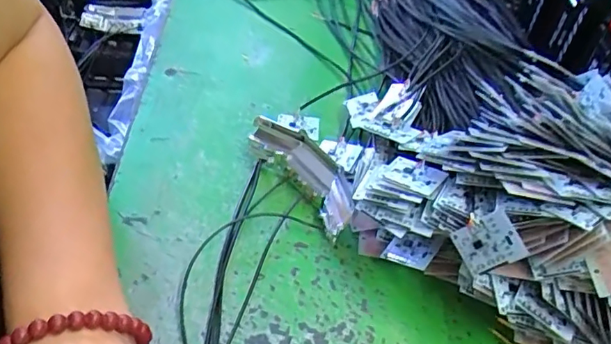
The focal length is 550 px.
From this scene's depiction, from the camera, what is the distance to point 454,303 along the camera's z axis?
32.5 cm

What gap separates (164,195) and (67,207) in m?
0.078

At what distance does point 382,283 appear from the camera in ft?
1.074

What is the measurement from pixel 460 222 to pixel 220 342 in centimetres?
14.3

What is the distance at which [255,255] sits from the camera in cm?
33.5

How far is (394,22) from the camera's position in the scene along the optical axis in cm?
49.3

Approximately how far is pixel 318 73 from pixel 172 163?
154 mm

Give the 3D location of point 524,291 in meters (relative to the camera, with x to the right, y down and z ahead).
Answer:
(0.113, 0.062, 0.282)

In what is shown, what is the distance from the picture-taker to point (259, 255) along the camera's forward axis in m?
0.336

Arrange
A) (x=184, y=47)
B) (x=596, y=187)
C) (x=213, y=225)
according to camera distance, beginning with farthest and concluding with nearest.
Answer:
(x=184, y=47) → (x=213, y=225) → (x=596, y=187)

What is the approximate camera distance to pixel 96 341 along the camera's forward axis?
242 millimetres

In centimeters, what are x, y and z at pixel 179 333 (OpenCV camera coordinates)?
(-6.8, 8.8, 29.7)

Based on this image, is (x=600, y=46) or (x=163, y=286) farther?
(x=600, y=46)

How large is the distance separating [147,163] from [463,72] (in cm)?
23.6

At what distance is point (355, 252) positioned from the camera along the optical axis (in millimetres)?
344

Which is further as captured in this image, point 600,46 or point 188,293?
point 600,46

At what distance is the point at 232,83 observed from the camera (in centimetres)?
45.0

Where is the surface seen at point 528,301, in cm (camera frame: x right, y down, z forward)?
(11.4, 6.6, 27.8)

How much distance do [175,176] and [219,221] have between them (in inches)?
1.97

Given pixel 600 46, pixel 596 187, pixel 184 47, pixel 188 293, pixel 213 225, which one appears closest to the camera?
pixel 596 187

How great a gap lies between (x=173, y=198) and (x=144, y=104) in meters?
0.099

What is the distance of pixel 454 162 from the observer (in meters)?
0.290
